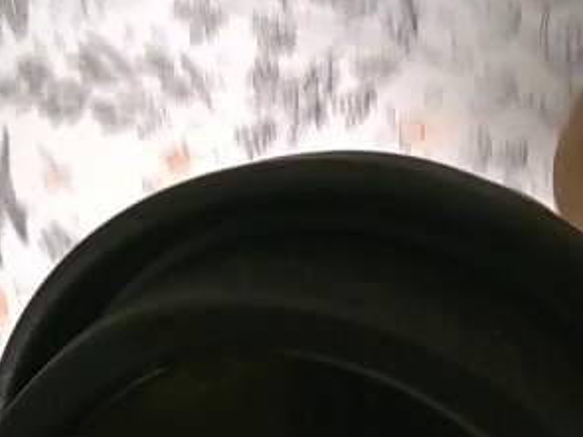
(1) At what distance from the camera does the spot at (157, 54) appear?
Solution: It's roughly 30.8 cm from the lens.
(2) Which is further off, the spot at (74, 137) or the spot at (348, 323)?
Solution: It's the spot at (74, 137).
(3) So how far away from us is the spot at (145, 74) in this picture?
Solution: Approximately 31.1 cm.
